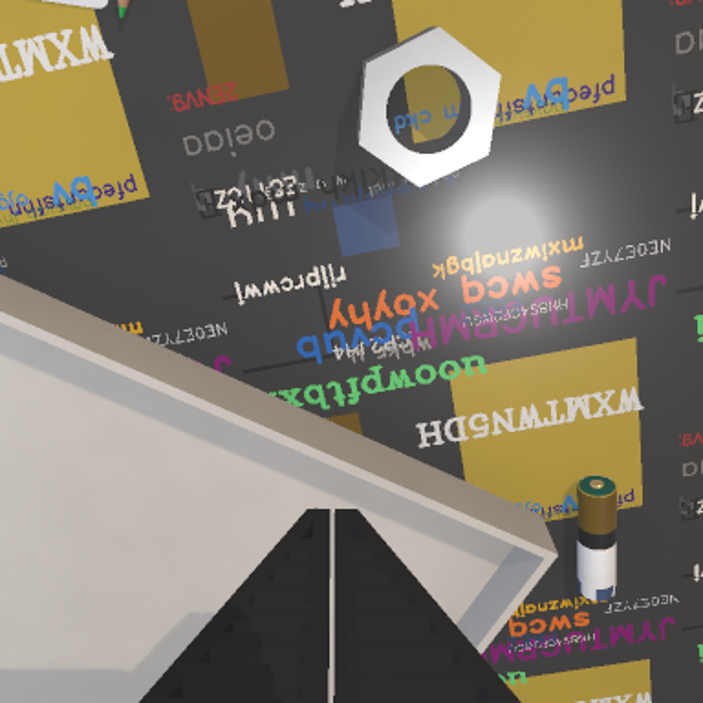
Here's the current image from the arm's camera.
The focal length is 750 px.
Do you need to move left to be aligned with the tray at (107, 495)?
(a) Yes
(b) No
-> a
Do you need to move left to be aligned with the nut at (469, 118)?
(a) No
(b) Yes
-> a
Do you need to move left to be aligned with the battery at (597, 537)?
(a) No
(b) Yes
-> a
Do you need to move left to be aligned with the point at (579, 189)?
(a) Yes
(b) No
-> b
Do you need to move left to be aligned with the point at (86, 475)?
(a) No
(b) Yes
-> b
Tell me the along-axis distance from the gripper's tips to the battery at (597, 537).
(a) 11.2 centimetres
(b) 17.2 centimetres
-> a
